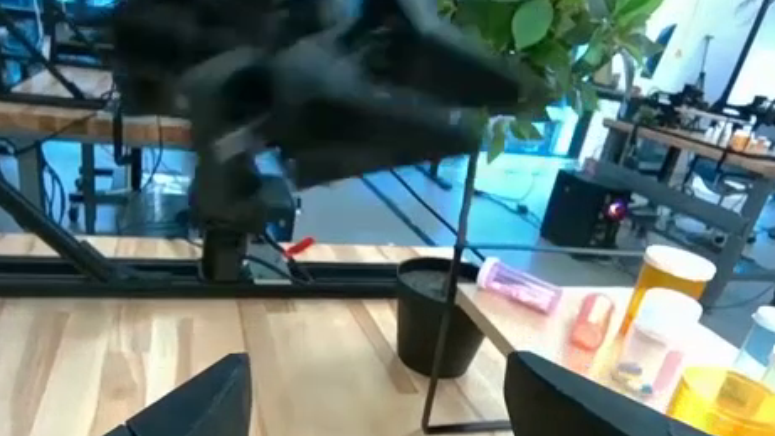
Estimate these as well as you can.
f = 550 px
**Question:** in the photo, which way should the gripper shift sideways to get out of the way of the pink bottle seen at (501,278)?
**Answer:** Left.

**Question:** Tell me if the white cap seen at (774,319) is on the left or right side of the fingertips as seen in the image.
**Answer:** Right.

